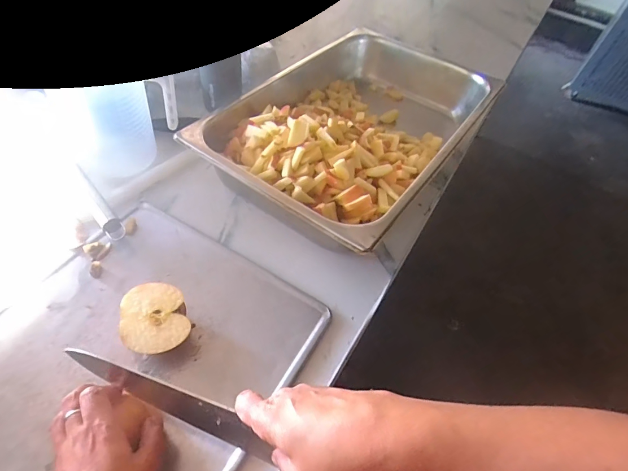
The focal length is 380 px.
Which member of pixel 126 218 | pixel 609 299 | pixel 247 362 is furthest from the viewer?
pixel 609 299

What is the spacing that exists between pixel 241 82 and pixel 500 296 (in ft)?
4.360

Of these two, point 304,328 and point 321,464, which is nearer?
point 321,464

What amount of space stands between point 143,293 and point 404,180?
376mm

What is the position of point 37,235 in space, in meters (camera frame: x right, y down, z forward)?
(-0.373, -0.001, 0.491)

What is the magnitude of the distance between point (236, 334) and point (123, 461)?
0.178 m

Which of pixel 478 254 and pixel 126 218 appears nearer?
pixel 126 218

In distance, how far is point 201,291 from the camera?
18.90 inches

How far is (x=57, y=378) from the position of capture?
389 mm

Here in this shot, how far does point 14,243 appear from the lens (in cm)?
48.0

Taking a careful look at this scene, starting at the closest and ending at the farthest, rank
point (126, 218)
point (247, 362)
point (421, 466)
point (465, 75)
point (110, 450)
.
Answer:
point (421, 466)
point (110, 450)
point (247, 362)
point (126, 218)
point (465, 75)

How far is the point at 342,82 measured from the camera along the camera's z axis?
79.8 centimetres

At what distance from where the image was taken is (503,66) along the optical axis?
94.9cm

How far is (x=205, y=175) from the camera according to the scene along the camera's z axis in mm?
602

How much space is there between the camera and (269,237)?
548 mm

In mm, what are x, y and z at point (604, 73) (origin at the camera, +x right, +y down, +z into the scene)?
(1448, -810, 1960)

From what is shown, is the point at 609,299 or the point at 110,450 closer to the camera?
the point at 110,450

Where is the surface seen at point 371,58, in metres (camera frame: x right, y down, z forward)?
(0.119, -0.369, 0.793)

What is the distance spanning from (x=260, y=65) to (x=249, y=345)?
534 millimetres

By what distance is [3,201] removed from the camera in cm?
51.4

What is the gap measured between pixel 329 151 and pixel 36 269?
0.412 m

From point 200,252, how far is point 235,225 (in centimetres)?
6.8

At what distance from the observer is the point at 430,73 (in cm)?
76.5
